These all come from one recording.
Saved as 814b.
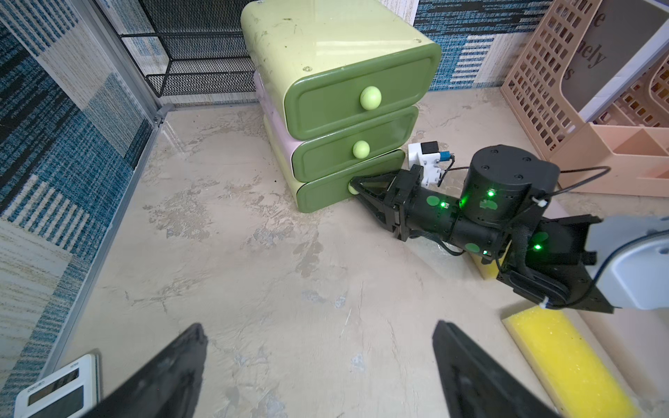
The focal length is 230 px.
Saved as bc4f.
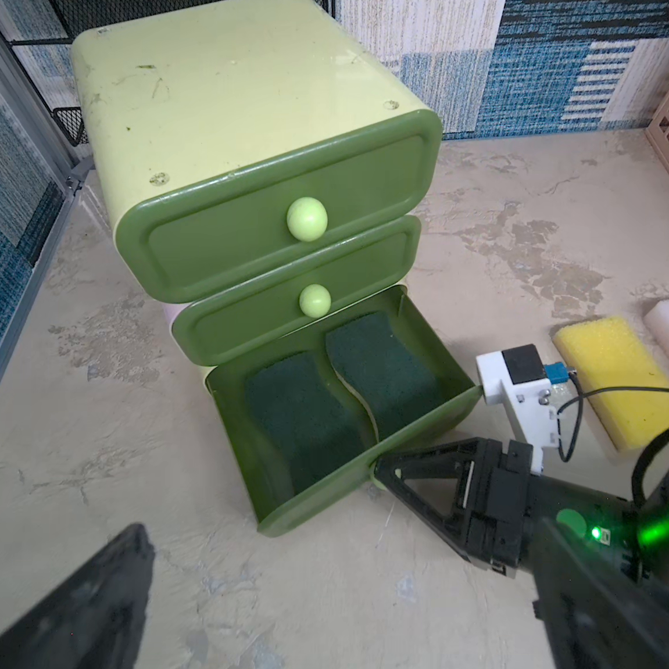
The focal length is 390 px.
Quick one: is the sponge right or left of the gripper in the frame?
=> right
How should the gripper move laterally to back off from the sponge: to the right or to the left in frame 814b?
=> left
